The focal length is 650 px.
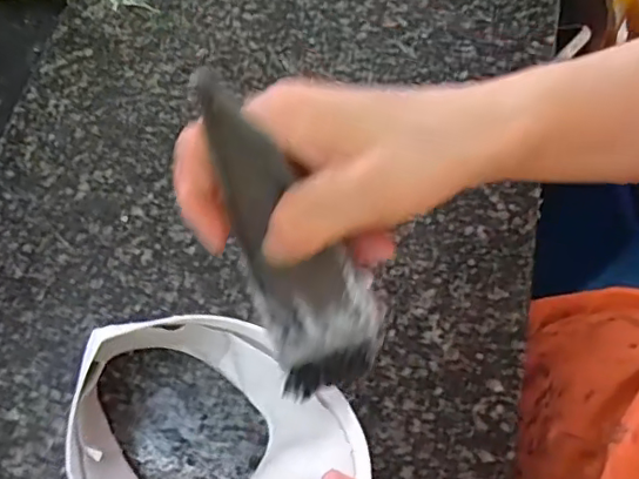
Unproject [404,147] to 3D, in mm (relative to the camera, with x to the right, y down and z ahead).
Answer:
(30, -33, 234)

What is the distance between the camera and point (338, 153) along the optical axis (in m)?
0.237

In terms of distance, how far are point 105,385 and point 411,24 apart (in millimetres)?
311

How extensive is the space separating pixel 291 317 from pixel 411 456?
5.05 inches

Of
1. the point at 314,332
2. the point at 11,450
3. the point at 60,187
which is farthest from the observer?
the point at 60,187

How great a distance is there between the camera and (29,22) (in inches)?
18.91

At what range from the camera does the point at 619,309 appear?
490 mm

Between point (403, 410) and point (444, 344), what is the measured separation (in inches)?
1.73

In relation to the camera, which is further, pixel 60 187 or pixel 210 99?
pixel 60 187

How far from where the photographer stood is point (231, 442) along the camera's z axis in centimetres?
35.1

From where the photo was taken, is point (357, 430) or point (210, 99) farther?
point (357, 430)

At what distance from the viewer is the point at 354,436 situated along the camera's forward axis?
31.2 cm

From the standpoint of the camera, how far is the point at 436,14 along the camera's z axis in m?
0.461

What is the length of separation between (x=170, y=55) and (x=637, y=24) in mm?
436

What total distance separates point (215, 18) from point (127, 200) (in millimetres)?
151

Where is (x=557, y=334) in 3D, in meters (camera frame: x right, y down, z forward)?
(0.177, 0.070, 0.492)

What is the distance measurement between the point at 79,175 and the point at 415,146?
0.846 ft

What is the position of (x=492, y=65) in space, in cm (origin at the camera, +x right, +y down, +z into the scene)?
(11.7, -11.8, 44.7)

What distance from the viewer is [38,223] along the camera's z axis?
15.77 inches

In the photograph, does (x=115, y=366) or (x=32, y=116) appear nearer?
(x=115, y=366)

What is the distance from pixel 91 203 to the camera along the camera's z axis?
0.406 meters

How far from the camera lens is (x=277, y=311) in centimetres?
27.1

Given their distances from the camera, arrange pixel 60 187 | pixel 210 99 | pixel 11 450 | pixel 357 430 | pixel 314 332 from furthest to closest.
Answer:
pixel 60 187, pixel 11 450, pixel 357 430, pixel 314 332, pixel 210 99
